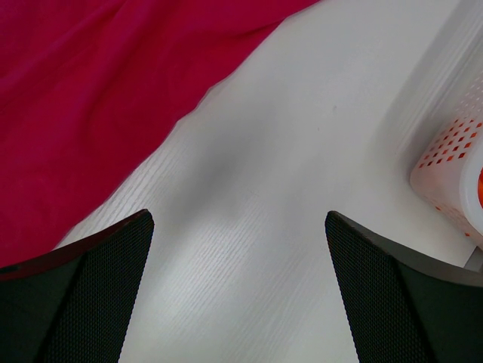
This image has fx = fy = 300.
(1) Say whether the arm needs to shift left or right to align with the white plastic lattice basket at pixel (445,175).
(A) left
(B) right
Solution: (B) right
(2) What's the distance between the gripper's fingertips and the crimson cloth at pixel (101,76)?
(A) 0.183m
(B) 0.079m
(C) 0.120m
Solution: (A) 0.183m
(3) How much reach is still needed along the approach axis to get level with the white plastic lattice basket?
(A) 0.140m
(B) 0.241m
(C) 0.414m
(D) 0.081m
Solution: (D) 0.081m
